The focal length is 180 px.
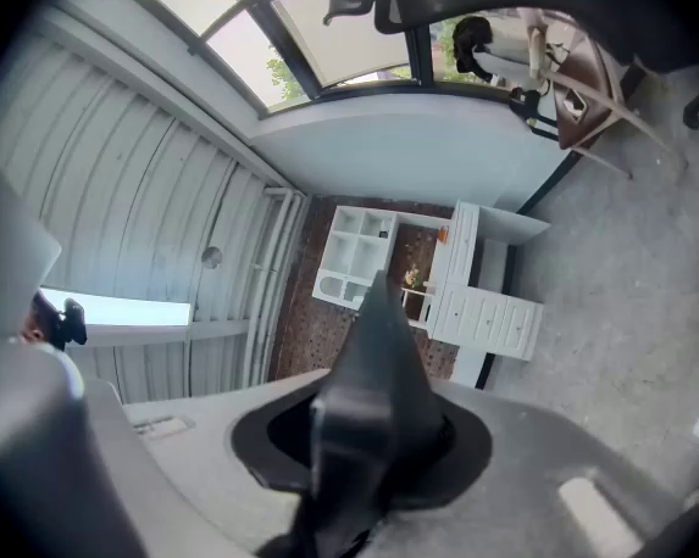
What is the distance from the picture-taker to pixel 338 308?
213.8 cm

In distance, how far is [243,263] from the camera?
2197 mm

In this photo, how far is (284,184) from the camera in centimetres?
216.3

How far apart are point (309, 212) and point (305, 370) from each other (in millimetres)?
2131

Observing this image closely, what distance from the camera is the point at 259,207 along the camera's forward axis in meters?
2.201

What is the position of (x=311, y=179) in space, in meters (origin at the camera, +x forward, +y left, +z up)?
(2.118, 0.484, 1.239)

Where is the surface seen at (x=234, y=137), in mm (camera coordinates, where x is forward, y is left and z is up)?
(1401, 1158, 1398)

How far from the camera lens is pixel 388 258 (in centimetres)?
178.0

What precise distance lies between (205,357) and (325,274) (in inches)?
71.63

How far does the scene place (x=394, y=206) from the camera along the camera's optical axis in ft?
6.714

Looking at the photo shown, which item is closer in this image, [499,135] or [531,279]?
[499,135]

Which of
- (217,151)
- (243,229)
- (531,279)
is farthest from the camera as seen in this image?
(243,229)

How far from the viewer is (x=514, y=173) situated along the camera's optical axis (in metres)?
0.964

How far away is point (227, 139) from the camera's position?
1.333 meters

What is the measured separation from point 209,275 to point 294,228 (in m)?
1.183

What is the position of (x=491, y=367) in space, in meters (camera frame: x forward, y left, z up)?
(1.411, -1.376, -0.879)

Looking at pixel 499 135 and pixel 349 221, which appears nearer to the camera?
pixel 499 135

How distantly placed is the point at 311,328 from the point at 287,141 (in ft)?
6.747

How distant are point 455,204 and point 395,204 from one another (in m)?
0.684

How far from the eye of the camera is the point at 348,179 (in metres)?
1.915

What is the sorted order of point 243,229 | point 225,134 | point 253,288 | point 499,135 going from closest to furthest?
point 499,135
point 225,134
point 243,229
point 253,288

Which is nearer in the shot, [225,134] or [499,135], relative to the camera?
[499,135]

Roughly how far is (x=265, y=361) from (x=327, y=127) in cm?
270.7
